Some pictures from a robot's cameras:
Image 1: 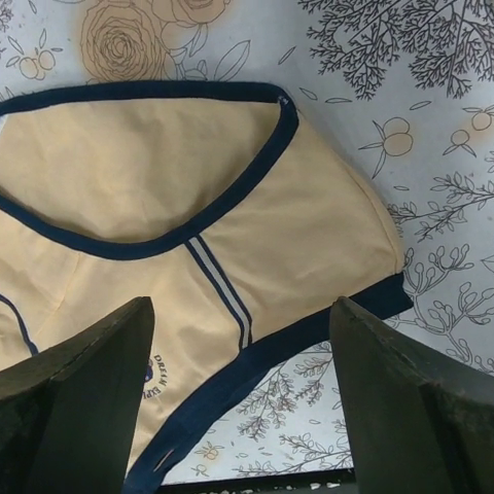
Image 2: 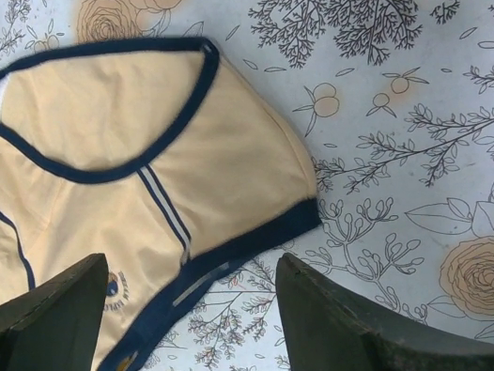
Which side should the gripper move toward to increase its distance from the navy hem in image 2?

right

